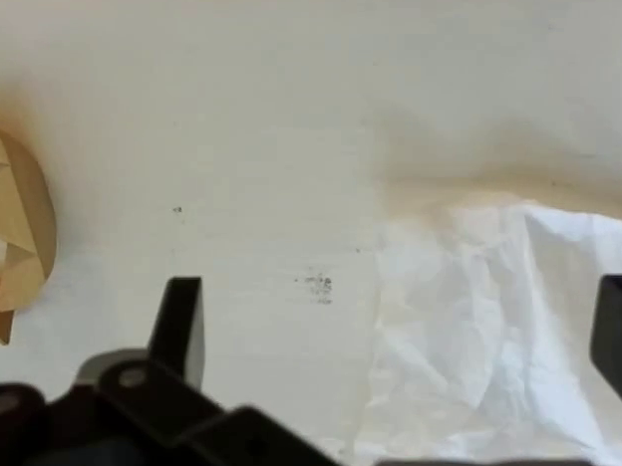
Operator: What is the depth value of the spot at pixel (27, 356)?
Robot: Estimated at 0.301 m.
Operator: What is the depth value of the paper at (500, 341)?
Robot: Estimated at 0.276 m.
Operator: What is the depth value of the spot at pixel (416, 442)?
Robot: Estimated at 0.294 m.
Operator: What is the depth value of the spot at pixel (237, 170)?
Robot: Estimated at 0.269 m.
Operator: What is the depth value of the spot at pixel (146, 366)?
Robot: Estimated at 0.116 m.
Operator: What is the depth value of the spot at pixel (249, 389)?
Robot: Estimated at 0.300 m.
